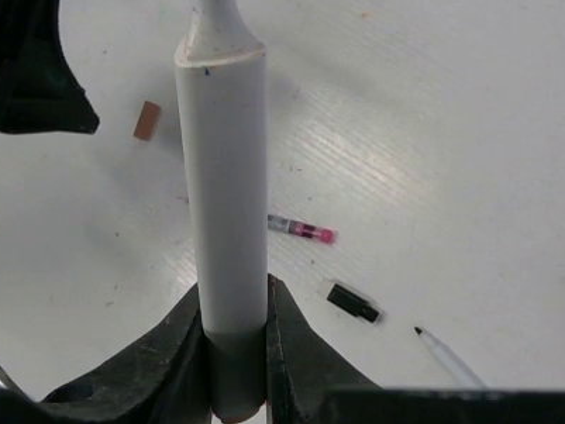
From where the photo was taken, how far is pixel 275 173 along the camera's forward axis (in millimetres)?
404

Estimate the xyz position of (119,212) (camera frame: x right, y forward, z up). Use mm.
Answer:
(-133, 444, 0)

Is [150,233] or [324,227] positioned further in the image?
[150,233]

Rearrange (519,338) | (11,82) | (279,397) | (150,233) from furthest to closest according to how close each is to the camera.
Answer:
(150,233)
(519,338)
(11,82)
(279,397)

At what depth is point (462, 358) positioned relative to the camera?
0.343 meters

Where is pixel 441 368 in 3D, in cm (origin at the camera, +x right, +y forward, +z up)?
(9.9, 34.6, -9.7)

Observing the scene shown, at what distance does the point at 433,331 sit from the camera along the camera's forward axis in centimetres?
35.1

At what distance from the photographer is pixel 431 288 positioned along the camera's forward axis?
0.356 meters

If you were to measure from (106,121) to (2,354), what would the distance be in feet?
0.717

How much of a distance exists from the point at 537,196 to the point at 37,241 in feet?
1.276

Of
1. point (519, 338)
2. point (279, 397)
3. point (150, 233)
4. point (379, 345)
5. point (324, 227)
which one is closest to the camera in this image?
point (279, 397)

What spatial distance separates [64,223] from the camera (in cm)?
46.1

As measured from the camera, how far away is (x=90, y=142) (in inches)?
18.31

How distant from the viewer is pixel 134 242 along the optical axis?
435 mm

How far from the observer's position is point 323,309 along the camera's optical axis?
0.377m

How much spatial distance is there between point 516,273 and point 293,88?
0.199 meters

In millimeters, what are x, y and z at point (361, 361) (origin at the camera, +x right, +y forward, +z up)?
(51, 363, -98)

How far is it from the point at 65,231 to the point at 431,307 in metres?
0.300

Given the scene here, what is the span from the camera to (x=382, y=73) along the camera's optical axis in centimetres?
39.0

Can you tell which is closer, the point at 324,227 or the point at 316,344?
the point at 316,344

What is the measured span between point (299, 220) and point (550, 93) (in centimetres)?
17.9

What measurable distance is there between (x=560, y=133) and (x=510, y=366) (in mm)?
146

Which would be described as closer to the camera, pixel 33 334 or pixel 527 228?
pixel 527 228
